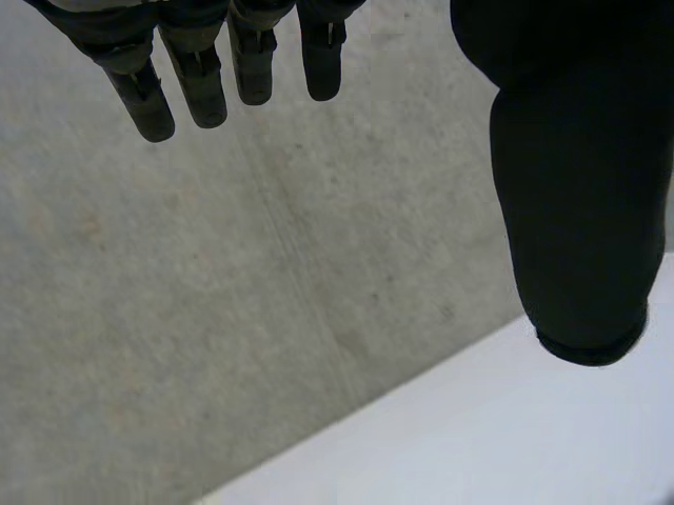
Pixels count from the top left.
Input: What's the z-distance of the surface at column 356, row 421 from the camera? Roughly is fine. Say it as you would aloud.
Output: six hundred seventeen millimetres
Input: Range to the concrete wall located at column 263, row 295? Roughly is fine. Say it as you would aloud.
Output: six hundred twenty-nine millimetres
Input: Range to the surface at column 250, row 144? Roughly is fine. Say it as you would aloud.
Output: six hundred forty-four millimetres
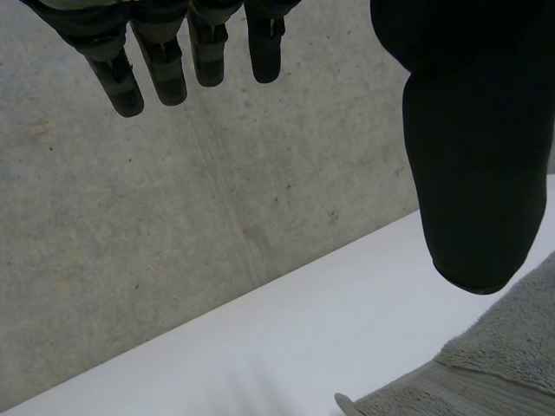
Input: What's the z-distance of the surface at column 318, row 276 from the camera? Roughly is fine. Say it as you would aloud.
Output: six hundred thirty-three millimetres
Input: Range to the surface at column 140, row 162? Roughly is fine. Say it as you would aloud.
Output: six hundred fifteen millimetres
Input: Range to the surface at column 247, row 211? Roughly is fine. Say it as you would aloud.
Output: six hundred eighty-seven millimetres
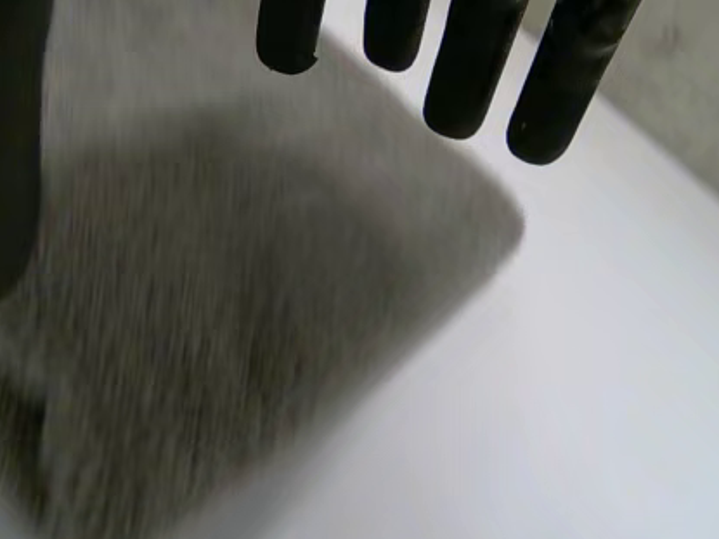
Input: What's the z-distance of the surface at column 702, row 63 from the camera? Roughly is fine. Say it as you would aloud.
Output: six hundred twelve millimetres
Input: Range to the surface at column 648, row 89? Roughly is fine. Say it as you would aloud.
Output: six hundred thirty-eight millimetres
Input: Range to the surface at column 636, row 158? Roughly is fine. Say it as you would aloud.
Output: five hundred sixty-six millimetres
